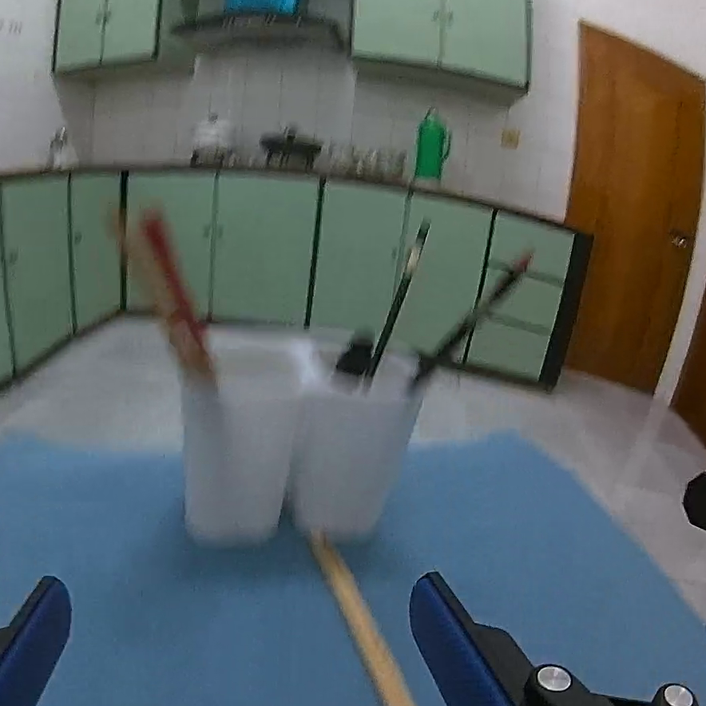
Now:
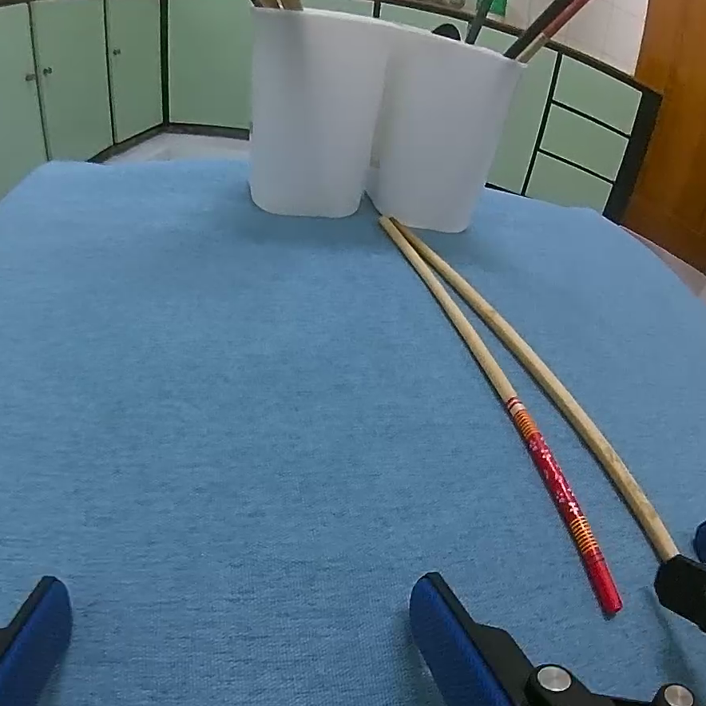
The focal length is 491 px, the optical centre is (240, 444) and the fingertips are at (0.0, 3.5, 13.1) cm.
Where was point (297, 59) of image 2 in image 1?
[215, 429]
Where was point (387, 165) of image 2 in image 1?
[302, 492]
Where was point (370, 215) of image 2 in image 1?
[289, 533]
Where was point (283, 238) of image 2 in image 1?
[212, 573]
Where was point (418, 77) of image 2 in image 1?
[326, 425]
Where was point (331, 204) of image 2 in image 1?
[252, 535]
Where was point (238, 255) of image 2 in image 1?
[173, 599]
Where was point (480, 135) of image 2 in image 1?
[385, 459]
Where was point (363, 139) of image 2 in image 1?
[279, 481]
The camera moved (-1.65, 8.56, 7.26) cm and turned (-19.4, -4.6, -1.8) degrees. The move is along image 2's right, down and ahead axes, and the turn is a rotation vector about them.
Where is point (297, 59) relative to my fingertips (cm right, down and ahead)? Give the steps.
In image 1: (215, 429)
Lens distortion: too large to triangulate
Depth by eye ≈ 18.1 cm
Right of the camera ≈ 2.7 cm
Down from the camera ≈ -18.5 cm
From the fingertips = (right, down, depth) - fingertips = (2.7, -18.5, 18.1) - (0.0, 3.5, 13.1) = (2.7, -22.0, 5.0) cm
Is that point where the fingertips would close? no
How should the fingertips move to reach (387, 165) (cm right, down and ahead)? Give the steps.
In image 1: (302, 492)
Lens distortion: too large to triangulate
Depth by eye ≈ 24.0 cm
Right of the camera ≈ 8.5 cm
Down from the camera ≈ -16.0 cm
From the fingertips = (right, down, depth) - fingertips = (8.5, -16.0, 24.0) - (0.0, 3.5, 13.1) = (8.5, -19.5, 10.9) cm
Is that point where the fingertips would close? no
